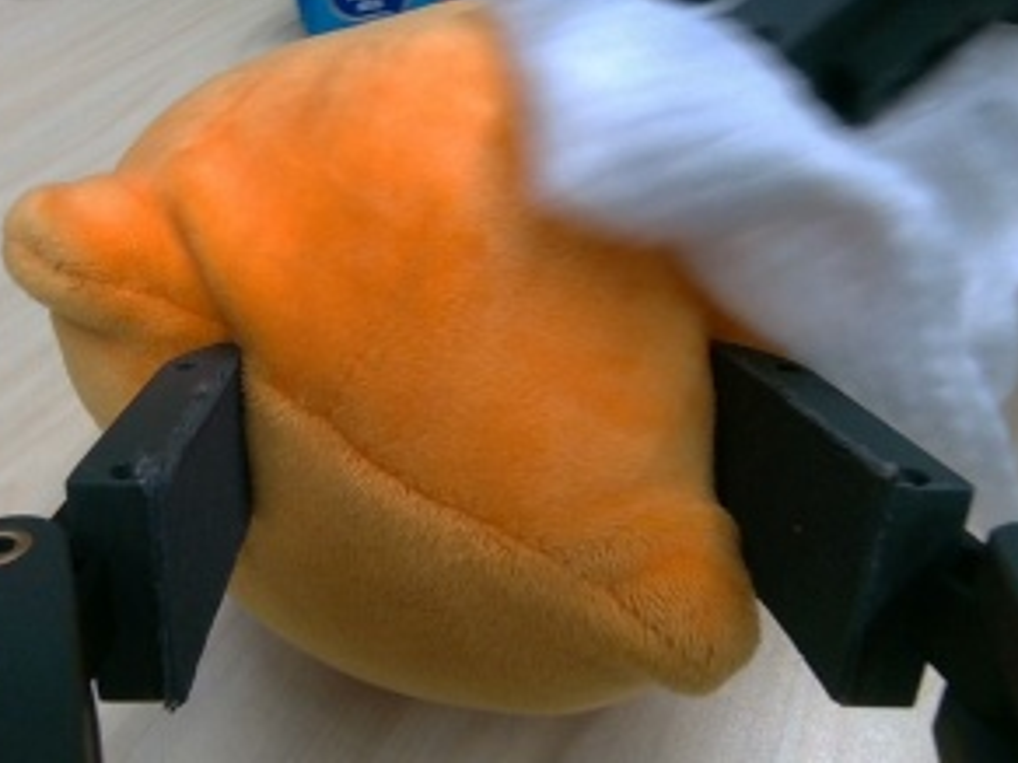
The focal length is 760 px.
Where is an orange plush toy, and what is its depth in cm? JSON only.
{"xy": [488, 554], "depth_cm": 7.9}
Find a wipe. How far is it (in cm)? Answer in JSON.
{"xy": [869, 236], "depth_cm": 7.8}
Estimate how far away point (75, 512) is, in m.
0.065
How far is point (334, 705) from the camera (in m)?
0.148
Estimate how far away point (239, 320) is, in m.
0.086
